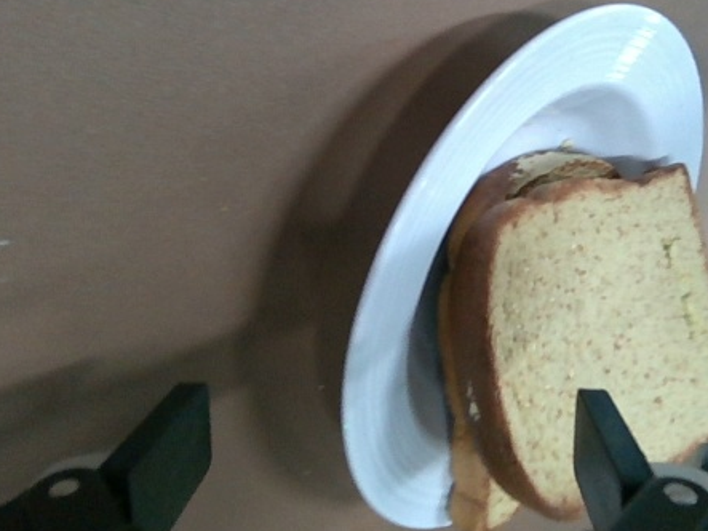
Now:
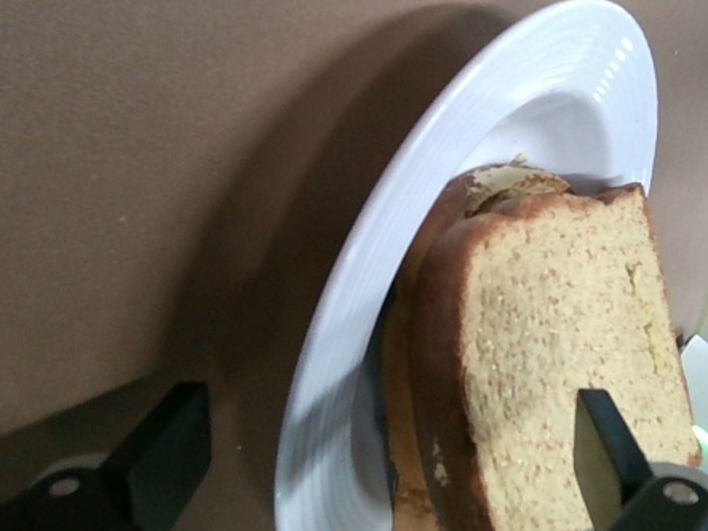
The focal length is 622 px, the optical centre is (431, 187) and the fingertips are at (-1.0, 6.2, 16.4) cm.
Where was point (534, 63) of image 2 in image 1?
[565, 63]
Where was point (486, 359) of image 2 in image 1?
[512, 319]
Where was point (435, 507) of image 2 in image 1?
[473, 439]
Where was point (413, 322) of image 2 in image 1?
[453, 286]
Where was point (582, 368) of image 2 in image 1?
[608, 331]
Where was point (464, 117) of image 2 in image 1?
[495, 114]
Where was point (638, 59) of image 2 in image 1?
[676, 52]
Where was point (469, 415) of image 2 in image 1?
[494, 364]
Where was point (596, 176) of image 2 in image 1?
[642, 158]
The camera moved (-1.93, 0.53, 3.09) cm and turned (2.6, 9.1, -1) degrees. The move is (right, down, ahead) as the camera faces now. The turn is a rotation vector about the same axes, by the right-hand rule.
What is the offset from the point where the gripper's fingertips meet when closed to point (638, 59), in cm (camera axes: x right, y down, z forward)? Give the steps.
Same point in image 1: (676, 52)
Lens distortion: small
With the camera's turn undone = (676, 52) rotated by (-2.6, -9.1, 1) degrees = (568, 90)
Disparity in x = 568 - 638 = -70 px
Pixels from centre = 568 - 431 = 137 px
Depth = (focal length * move right - pixels from centre * move ahead) / disparity = (622 * (-1.93) - 137 * 3.09) / (-70) = (-1200.46 - 423.33) / (-70) = -1623.79 / (-70) = 23.2 cm
Right of the camera = (x - centre x) * depth / focal length = (638 - 431) * 23.2 / 622 = 7.7 cm
Down from the camera = (y - centre y) * depth / focal length = (59 - 187) * 23.2 / 622 = -4.8 cm
Offset = (right, down, depth) - fingertips = (7.7, -4.8, 23.2) - (-1.0, 6.2, 16.4) = (8.7, -11.0, 6.8) cm
Between the fingers? no
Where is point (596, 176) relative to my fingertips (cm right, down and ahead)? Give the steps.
Same point in image 1: (642, 158)
Lens distortion: small
With the camera's turn undone = (642, 158) rotated by (-2.6, -9.1, 1) degrees = (537, 190)
Disparity in x = 537 - 596 = -59 px
Pixels from centre = 537 - 431 = 106 px
Depth = (focal length * move right - pixels from centre * move ahead) / disparity = (622 * (-1.93) - 106 * 3.09) / (-59) = (-1200.46 - 327.54) / (-59) = -1528 / (-59) = 25.9 cm
Right of the camera = (x - centre x) * depth / focal length = (596 - 431) * 25.9 / 622 = 6.9 cm
Down from the camera = (y - centre y) * depth / focal length = (176 - 187) * 25.9 / 622 = -0.5 cm
Offset = (right, down, depth) - fingertips = (6.9, -0.5, 25.9) - (-1.0, 6.2, 16.4) = (7.9, -6.7, 9.5) cm
Between the fingers? no
